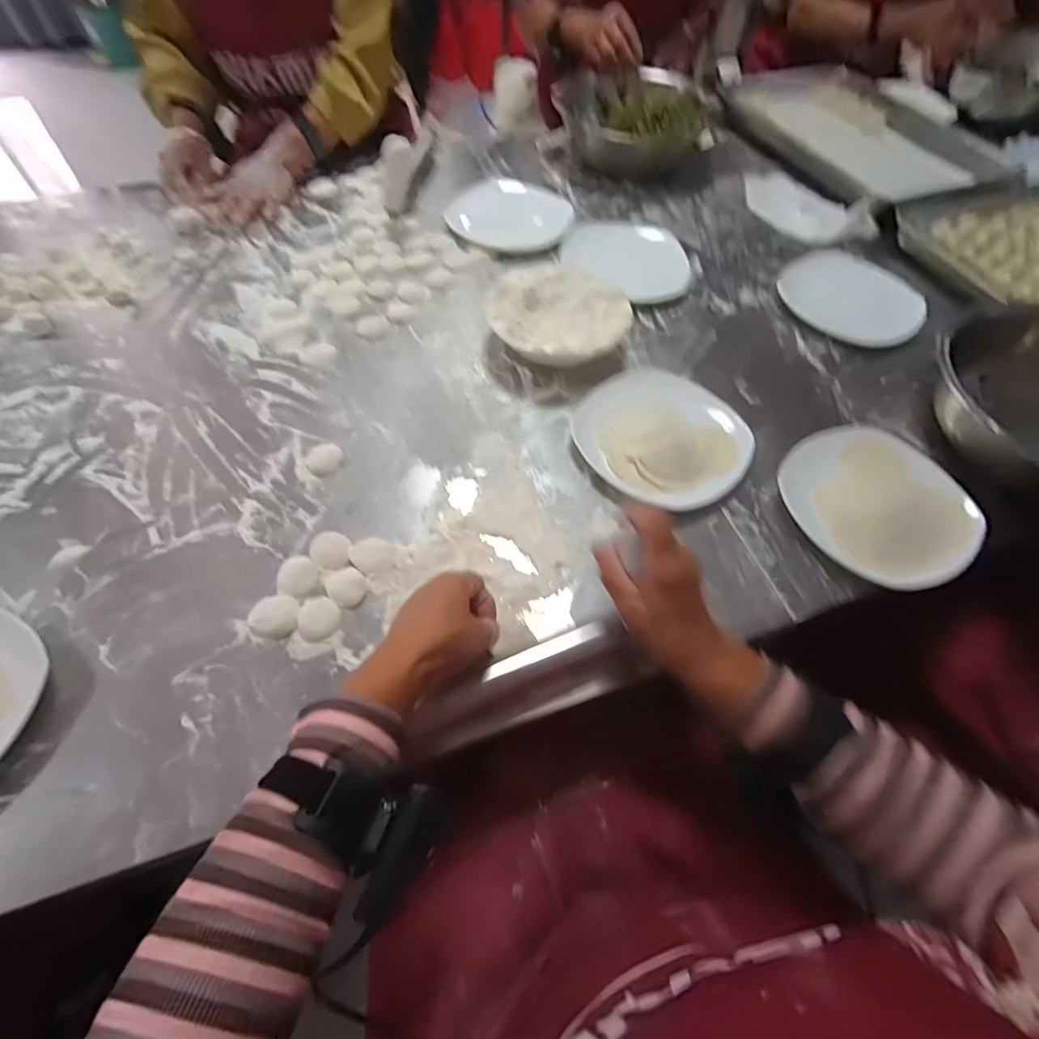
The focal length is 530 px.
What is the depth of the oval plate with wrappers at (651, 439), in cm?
58.5
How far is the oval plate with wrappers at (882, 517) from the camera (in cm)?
54.4
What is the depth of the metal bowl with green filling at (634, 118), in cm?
93.9
